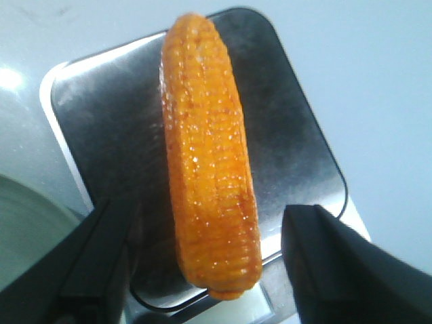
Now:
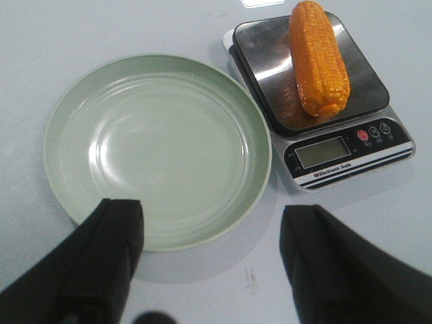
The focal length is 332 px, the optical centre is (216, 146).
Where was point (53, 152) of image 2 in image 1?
out of view
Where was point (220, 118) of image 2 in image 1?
hidden
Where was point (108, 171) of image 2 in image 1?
out of view
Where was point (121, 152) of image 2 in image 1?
out of view
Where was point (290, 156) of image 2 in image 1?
out of view
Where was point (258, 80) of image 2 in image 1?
hidden
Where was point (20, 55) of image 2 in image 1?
out of view
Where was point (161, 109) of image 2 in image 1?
out of view
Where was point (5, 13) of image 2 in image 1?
out of view
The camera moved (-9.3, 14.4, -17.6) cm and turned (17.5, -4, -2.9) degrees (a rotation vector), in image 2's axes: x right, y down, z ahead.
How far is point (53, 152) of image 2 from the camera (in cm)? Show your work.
Same point in image 1: out of view, so can't triangulate
Estimated depth ≈ 28.3 cm
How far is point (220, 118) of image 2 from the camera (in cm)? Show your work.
Same point in image 1: hidden, so can't triangulate
Estimated depth ≈ 34.1 cm
